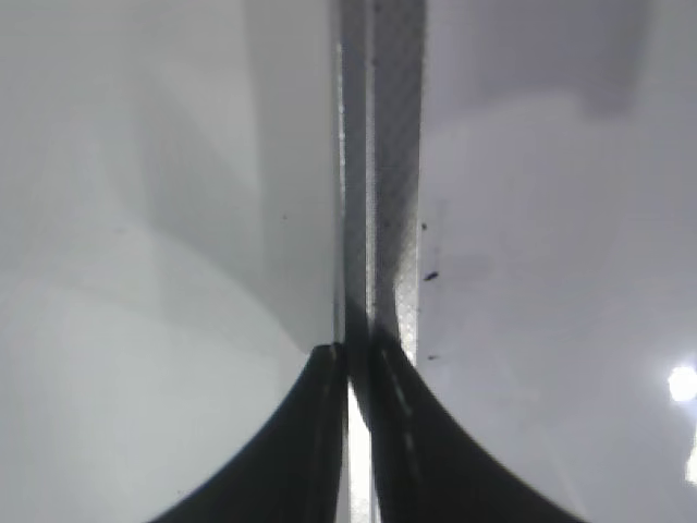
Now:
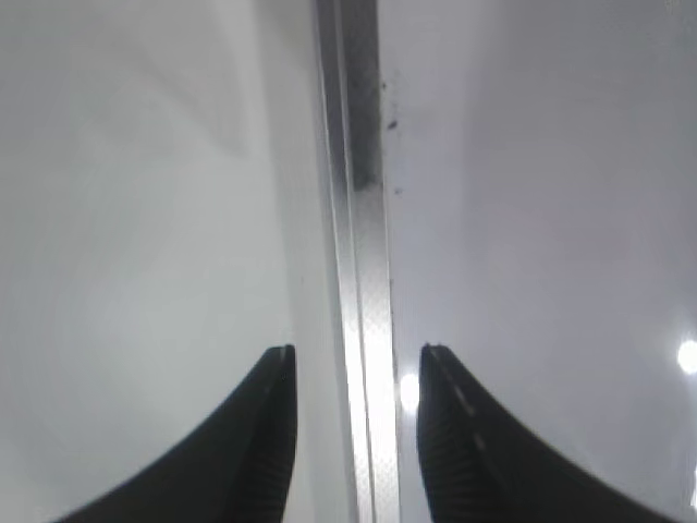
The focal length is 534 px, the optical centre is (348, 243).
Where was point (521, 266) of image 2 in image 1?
[584, 439]
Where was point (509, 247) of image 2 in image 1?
[571, 418]
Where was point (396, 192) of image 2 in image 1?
[431, 358]
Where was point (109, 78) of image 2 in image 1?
[49, 209]
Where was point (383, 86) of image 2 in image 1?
[423, 227]
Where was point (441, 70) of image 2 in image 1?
[502, 209]
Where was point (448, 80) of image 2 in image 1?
[509, 221]
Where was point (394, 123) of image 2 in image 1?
[434, 274]
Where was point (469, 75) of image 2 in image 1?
[538, 216]
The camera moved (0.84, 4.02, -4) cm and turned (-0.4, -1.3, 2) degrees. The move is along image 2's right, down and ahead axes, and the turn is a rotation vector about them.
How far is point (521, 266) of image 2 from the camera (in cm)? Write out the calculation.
Match in image 1: (584, 439)
Lens distortion: small
With the camera's turn undone = (584, 439) rotated by (0.4, 1.3, -2) degrees = (605, 428)
Parallax in y = 428 - 266 = 162 px
Pixels from centre = 428 - 243 = 185 px
Depth = (focal length * move down - pixels from centre * move ahead) / parallax = (534 * 4.02 - 185 * (-4)) / 162 = (2146.68 - (-740)) / 162 = 2886.68 / 162 = 17.8 cm
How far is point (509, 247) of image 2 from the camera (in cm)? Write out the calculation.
Match in image 1: (571, 418)
Lens distortion: small
With the camera's turn undone = (571, 418) rotated by (0.4, 1.3, -2) degrees = (591, 407)
Parallax in y = 407 - 247 = 160 px
Pixels from centre = 407 - 243 = 164 px
Depth = (focal length * move down - pixels from centre * move ahead) / parallax = (534 * 4.02 - 164 * (-4)) / 160 = (2146.68 - (-656)) / 160 = 2802.68 / 160 = 17.5 cm
